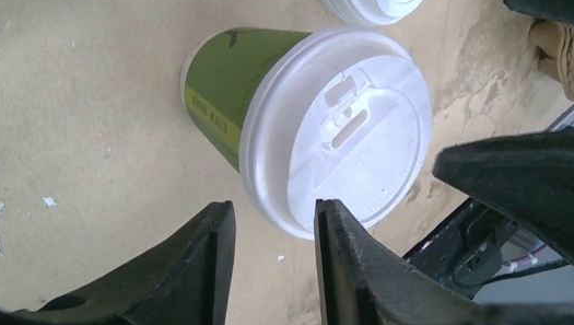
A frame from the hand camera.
**Question:** For the log: distance between the spot at pixel x=546, y=153 and the spot at pixel x=308, y=11 in inches?
**Answer:** Going straight from the spot at pixel x=546, y=153 to the spot at pixel x=308, y=11 covers 7.8 inches.

**Question:** Distance of the spot at pixel x=348, y=157 relative to the spot at pixel x=552, y=245 in inches?
**Answer:** As the crow flies, the spot at pixel x=552, y=245 to the spot at pixel x=348, y=157 is 2.9 inches.

**Question:** The spot at pixel x=546, y=153 and the spot at pixel x=68, y=283: which one is nearer to the camera?
**Answer:** The spot at pixel x=546, y=153 and the spot at pixel x=68, y=283 differ in depth, and the closer of them is the spot at pixel x=546, y=153.

